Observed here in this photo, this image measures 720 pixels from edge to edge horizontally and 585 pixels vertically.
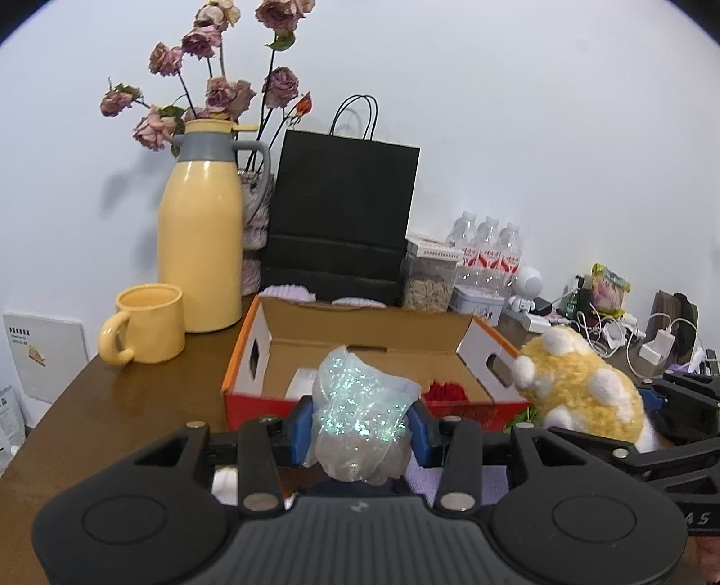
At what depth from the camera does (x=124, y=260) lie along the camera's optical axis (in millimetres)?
652

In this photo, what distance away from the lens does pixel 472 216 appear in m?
0.696

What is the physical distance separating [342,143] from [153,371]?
1.594 feet

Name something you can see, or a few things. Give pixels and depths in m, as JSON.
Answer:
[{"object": "black paper bag", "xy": [342, 216], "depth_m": 0.592}, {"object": "open cardboard box", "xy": [374, 333], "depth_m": 0.489}, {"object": "yellow mug", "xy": [149, 331], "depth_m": 0.350}, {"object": "tall yellow thermos jug", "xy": [203, 243], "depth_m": 0.417}, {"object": "tin", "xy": [477, 299], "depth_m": 0.663}, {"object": "brown tabletop", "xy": [135, 405], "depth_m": 0.292}]

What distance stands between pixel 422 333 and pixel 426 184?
1.246 feet

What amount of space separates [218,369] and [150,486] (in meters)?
0.357

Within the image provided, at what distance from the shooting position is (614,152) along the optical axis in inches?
26.96

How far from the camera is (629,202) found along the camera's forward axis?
2.468ft

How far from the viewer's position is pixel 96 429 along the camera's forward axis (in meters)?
0.244

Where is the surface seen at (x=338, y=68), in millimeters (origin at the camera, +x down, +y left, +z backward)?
(-548, 48, -559)

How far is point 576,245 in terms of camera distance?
790 mm

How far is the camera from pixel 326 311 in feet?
1.520

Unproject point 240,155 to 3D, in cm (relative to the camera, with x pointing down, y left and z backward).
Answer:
(-31.6, 22.4, -53.7)

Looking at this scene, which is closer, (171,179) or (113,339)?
(113,339)

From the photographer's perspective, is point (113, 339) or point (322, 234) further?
point (322, 234)

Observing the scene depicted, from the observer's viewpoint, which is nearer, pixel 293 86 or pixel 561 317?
pixel 293 86

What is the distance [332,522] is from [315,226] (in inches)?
23.14

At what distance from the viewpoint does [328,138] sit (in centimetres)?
53.9
